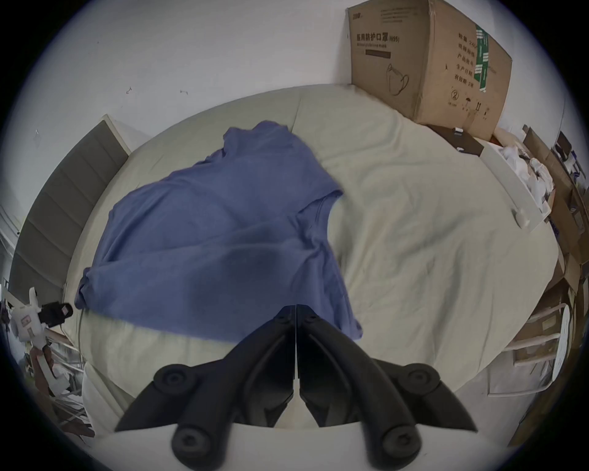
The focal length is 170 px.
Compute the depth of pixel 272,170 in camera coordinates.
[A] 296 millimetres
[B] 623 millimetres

[A] 296 millimetres

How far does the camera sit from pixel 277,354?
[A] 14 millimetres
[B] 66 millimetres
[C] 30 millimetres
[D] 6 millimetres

[B] 66 millimetres

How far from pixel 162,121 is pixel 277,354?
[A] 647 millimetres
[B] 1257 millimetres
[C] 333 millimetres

[B] 1257 millimetres

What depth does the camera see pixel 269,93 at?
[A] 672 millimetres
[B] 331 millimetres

[A] 672 millimetres

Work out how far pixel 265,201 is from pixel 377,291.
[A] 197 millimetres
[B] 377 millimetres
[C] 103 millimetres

[A] 197 millimetres

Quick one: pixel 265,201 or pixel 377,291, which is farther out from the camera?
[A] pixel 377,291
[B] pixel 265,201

[B] pixel 265,201

